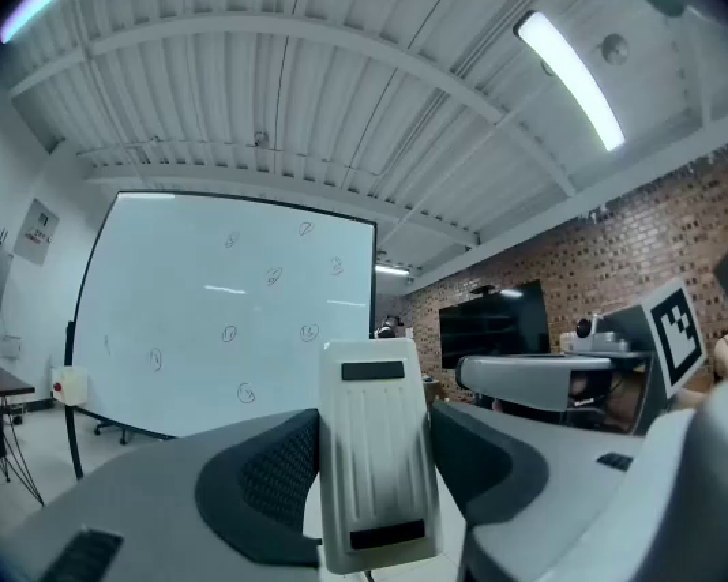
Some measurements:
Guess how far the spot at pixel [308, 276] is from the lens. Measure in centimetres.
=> Roughly 71.6 centimetres.
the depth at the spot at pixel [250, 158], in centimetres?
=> Roughly 173.8 centimetres.
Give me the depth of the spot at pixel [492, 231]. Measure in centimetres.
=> Roughly 250.0 centimetres.
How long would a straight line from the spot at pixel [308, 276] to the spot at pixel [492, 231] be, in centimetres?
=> Roughly 275.4 centimetres.
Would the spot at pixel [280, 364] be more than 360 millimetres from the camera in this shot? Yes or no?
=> Yes.
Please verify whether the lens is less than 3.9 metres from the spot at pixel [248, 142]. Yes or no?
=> Yes.
